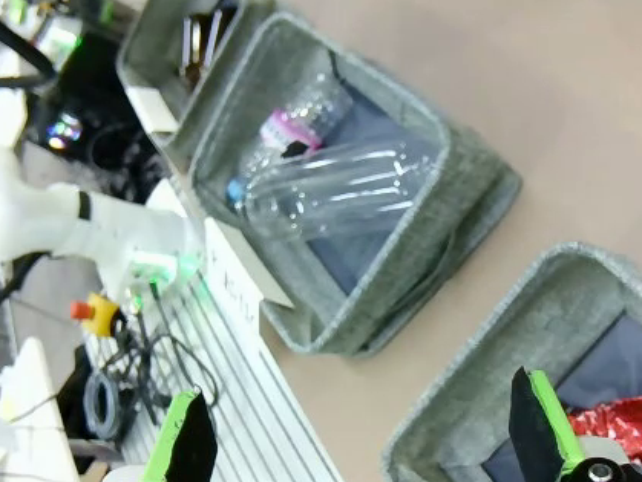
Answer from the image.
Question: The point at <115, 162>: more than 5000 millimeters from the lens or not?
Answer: No.

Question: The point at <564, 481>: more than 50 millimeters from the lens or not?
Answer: Yes.

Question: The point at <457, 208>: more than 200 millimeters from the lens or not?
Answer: Yes.

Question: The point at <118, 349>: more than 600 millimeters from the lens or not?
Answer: Yes.

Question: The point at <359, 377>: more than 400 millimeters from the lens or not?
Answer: Yes.

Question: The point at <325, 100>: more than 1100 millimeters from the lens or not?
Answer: No.

